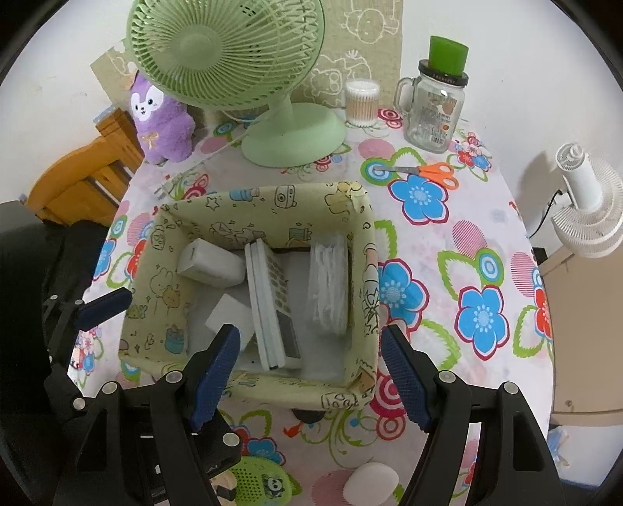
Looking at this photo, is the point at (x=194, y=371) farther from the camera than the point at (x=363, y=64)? no
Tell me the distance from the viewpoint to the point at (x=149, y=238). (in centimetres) 18.4
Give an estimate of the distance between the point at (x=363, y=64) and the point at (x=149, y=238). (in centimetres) 42.2
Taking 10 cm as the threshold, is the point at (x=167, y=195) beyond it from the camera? yes
